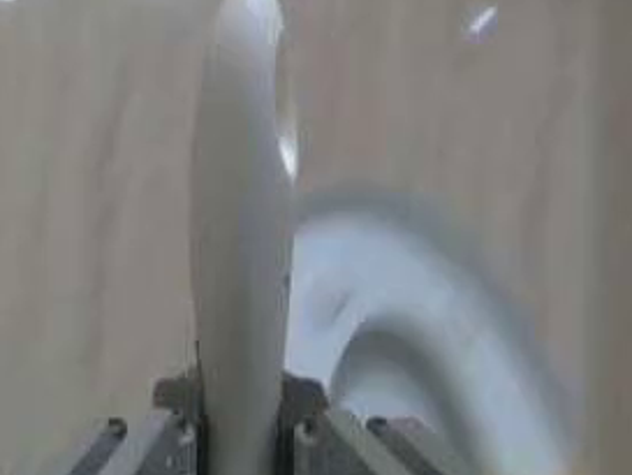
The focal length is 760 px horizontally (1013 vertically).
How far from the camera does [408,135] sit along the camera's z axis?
0.820m

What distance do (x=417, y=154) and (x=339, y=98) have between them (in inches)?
3.96

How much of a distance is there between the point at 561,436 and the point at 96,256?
40.2 cm

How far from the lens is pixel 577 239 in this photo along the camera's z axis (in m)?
0.926

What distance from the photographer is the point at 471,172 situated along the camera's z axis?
851mm

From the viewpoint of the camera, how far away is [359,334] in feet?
1.954

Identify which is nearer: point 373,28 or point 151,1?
point 151,1

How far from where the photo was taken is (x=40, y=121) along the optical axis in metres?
0.642

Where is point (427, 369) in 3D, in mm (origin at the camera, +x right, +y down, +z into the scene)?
(84, 77, 619)

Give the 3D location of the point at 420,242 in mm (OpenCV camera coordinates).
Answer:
(81, 2, 632)

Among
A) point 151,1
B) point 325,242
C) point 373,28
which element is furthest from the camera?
point 373,28

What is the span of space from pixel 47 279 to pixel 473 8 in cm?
52.1

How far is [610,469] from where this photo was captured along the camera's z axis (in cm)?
92.0

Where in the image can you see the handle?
(241, 214)

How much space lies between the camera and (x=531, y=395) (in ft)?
2.098

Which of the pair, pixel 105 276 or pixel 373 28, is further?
pixel 373 28

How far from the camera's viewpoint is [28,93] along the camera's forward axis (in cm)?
63.9

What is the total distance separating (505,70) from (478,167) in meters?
0.098
